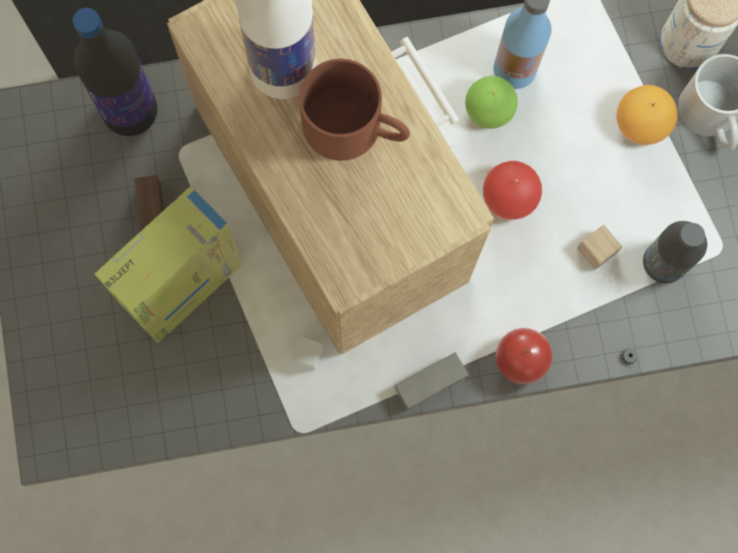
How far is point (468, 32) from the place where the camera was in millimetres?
1825

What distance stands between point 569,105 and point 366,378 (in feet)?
1.53

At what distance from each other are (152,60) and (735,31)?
4.030 ft

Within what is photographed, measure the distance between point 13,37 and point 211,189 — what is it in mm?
1092

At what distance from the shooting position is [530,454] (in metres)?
2.50

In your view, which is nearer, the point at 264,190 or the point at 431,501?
the point at 264,190

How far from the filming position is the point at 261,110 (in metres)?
1.50

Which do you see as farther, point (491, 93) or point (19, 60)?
point (19, 60)

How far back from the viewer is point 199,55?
1.51 m

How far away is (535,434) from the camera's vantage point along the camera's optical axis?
250.8 cm

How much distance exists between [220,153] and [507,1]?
1.06 metres

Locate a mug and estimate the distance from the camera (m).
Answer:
(718, 94), 1.807 m

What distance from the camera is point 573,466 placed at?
2.50 metres

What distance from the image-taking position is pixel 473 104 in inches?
68.73

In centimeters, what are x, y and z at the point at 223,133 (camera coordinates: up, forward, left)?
(17.2, 158.8, 17.4)

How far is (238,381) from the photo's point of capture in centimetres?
171.8

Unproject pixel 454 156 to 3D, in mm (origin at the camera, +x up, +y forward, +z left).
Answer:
(136, 1496, -97)

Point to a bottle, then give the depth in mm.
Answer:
[113, 76], 1596 mm
